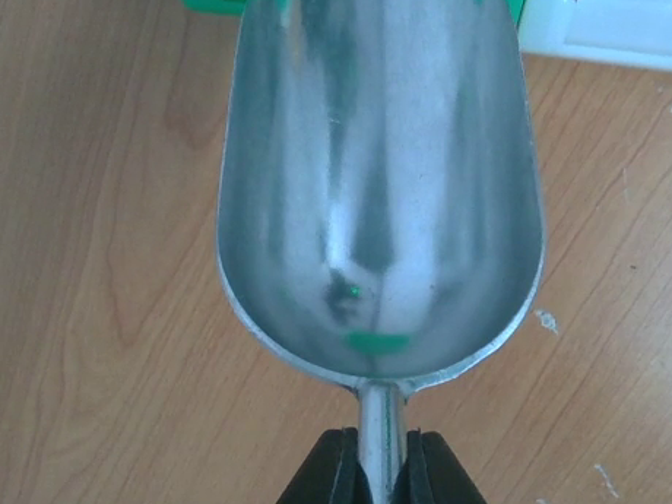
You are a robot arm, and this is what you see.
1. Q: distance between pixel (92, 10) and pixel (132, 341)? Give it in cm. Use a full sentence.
Measured in 3D, the distance from pixel (92, 10) to pixel (132, 341) is 15.1 centimeters.
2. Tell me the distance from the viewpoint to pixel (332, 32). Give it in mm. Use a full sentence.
The camera is separated from pixel (332, 32) by 117 millimeters.
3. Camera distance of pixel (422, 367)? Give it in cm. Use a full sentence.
Pixel (422, 367) lies at roughly 9.0 centimeters from the camera.
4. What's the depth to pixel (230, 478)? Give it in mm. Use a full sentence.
The depth of pixel (230, 478) is 296 millimeters.
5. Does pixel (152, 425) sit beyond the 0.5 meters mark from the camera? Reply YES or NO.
NO
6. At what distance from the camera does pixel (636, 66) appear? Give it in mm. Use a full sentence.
Pixel (636, 66) appears at a camera distance of 205 millimeters.
